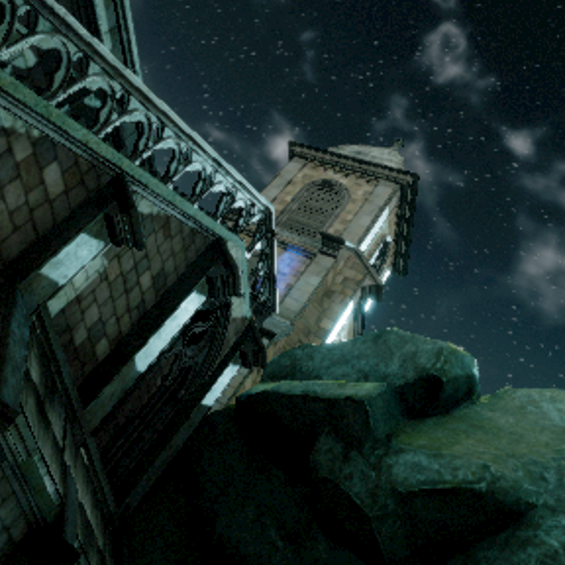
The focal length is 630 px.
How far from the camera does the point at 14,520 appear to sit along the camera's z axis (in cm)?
854

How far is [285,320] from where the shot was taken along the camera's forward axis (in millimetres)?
20936

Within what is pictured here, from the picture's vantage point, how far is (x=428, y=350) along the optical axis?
11700 millimetres

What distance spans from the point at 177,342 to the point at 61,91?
21.8 ft

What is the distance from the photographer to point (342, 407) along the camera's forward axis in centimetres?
1130

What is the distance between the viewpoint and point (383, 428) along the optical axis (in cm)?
1108

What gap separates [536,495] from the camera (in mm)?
9803

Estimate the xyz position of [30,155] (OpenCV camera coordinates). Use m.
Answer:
(-3.29, -1.62, 7.61)

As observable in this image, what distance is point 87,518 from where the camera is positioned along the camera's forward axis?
10.5 meters

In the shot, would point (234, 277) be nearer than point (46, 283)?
No

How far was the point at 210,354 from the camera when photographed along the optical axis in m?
14.6

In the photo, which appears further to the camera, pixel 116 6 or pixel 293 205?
pixel 293 205

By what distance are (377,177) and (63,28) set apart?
21282mm

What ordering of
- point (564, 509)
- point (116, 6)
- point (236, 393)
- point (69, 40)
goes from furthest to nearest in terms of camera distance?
1. point (236, 393)
2. point (116, 6)
3. point (564, 509)
4. point (69, 40)

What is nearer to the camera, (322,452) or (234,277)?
(322,452)

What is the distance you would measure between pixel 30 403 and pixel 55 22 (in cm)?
478

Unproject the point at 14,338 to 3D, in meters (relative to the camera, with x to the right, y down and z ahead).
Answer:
(-3.23, 0.67, 7.34)

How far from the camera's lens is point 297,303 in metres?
21.5

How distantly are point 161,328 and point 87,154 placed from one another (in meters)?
4.01

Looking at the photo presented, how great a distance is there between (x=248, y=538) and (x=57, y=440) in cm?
442

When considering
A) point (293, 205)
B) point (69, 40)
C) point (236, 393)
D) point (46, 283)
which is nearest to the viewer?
point (69, 40)

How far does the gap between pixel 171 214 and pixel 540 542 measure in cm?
698

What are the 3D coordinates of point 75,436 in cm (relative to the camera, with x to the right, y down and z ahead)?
(-337, 242, 1021)
